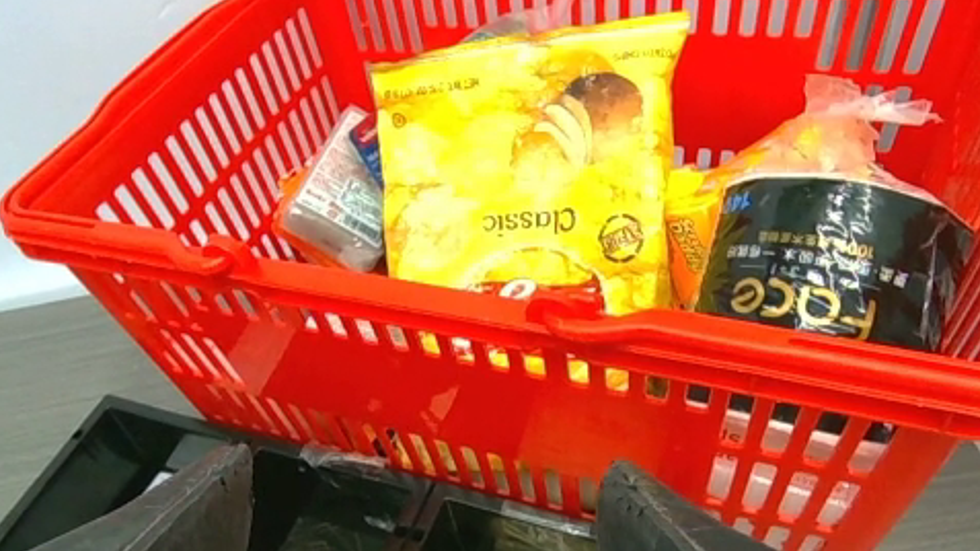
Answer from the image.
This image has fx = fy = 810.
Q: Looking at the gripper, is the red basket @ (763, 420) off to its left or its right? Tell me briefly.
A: Right for the red basket.
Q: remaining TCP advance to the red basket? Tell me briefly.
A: Still 3.5 inches.
